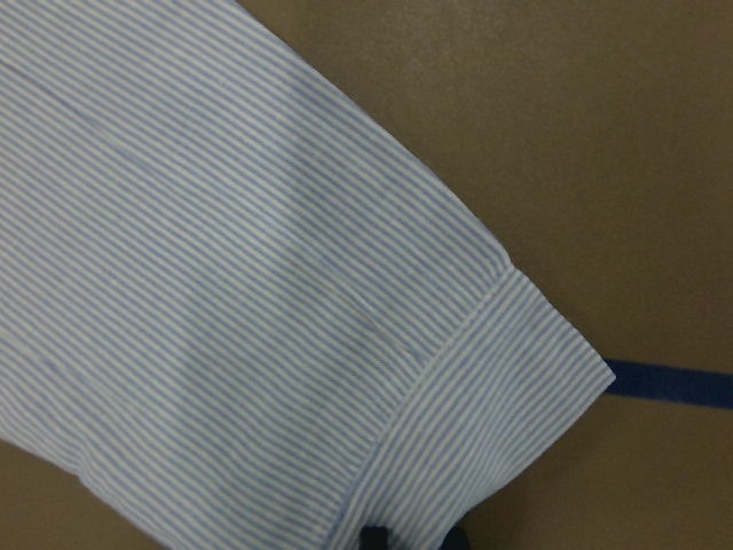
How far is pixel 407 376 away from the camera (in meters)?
0.151

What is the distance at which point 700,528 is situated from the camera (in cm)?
15.0

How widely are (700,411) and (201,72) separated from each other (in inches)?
6.75

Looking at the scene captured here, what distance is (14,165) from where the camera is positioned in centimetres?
15.4

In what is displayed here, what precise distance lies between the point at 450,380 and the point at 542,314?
32 millimetres

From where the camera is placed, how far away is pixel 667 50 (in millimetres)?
146

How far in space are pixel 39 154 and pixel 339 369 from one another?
10.8 centimetres

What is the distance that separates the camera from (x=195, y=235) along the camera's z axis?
153 mm

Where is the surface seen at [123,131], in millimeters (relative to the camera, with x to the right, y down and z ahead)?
(-71, -41, 153)

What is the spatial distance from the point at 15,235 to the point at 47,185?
18 mm

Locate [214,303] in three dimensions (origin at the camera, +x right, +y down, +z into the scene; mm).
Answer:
(-44, 9, 153)

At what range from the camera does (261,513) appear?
0.149 metres

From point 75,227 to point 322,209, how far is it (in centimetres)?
7.3

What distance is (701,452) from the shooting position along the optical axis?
150 mm

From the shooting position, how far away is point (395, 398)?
15.1 cm

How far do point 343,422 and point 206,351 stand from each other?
44 mm

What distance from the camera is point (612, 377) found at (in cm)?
14.9

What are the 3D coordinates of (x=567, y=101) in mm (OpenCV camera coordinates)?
(56, -48, 148)
